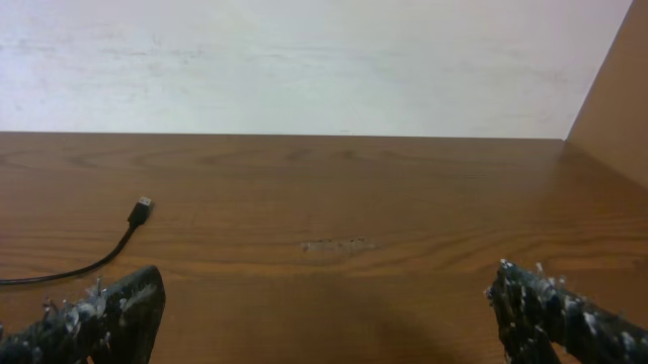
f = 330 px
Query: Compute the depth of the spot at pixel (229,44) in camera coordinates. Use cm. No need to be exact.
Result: 52 centimetres
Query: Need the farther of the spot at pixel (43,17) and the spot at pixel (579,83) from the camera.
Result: the spot at pixel (579,83)
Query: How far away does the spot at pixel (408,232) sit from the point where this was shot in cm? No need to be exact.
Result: 38 centimetres
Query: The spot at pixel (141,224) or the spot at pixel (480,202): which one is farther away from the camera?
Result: the spot at pixel (480,202)
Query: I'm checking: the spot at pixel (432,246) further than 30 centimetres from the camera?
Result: yes
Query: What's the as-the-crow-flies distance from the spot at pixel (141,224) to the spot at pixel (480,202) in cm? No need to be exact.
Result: 43 centimetres
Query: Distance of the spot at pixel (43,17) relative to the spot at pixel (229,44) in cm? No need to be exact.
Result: 27 centimetres
